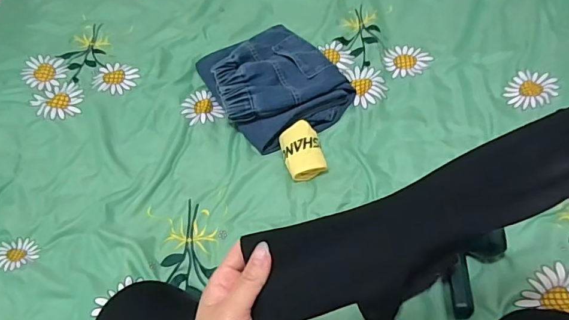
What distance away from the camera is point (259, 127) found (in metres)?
0.721

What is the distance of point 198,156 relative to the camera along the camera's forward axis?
2.313 feet

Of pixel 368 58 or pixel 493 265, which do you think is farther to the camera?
pixel 368 58

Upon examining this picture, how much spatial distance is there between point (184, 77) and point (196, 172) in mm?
237

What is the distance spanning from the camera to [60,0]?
3.243 feet

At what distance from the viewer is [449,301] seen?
560 mm

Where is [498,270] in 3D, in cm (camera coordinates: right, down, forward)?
(29.3, 15.4, 59.1)

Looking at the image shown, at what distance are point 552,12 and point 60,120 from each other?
991 mm

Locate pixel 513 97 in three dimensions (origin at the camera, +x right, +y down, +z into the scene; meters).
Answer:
(0.403, -0.108, 0.769)

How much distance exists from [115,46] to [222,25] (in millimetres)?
232

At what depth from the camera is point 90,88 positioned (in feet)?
2.645

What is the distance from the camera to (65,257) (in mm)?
592

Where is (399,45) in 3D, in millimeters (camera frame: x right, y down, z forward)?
(228, -229, 863)

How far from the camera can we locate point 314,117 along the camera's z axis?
736 mm

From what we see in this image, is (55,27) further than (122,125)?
Yes

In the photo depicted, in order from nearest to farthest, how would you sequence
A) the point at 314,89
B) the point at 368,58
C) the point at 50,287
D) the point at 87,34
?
1. the point at 50,287
2. the point at 314,89
3. the point at 368,58
4. the point at 87,34

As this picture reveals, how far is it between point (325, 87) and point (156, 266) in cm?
40.9

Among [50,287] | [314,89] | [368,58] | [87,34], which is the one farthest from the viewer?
[87,34]

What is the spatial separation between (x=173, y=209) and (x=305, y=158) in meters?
0.225

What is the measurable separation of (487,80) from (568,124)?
1.764 ft

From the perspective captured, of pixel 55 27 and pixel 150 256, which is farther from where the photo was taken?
pixel 55 27

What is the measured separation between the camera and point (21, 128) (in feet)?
2.429

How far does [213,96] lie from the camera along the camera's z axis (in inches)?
31.22
